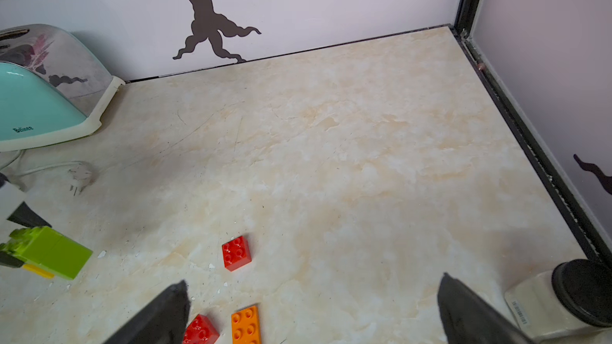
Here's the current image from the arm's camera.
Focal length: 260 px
Suppose the small red brick near 201,335 was accidentally set down in the small green brick near 38,246's spot. To return it, should it go left or right in this view?
=> Right
If a robot that mixes up left and right were told to grab the one on the left in this view, which of the small green brick near 38,246 or the small red brick near 201,335 would it grab?
=> The small red brick
